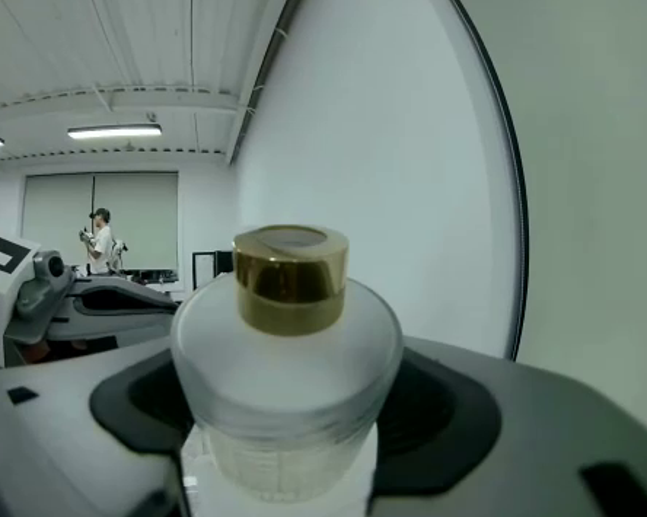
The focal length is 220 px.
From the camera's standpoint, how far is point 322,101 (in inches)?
31.71

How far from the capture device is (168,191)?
3.276 meters

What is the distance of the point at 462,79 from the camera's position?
330mm

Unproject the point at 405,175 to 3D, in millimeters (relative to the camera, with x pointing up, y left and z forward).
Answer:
(198, -207, 512)

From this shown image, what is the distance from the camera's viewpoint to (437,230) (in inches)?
17.97

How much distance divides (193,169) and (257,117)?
2.232 meters

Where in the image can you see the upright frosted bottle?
(283,383)

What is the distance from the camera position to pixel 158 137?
2.504m

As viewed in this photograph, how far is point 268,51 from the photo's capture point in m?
1.312

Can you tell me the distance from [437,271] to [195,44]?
2253 mm

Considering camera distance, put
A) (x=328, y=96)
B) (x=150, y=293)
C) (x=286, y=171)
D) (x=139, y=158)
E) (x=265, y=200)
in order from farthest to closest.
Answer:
(x=139, y=158) > (x=265, y=200) > (x=286, y=171) > (x=328, y=96) > (x=150, y=293)

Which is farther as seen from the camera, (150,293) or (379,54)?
(379,54)

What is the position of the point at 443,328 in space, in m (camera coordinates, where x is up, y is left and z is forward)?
(-0.153, -0.260, 0.459)

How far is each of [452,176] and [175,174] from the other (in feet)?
14.352

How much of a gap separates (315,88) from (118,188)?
4257 mm

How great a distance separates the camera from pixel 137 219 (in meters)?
3.096

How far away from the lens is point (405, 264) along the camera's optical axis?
545mm

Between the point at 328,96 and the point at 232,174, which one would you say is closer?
the point at 328,96
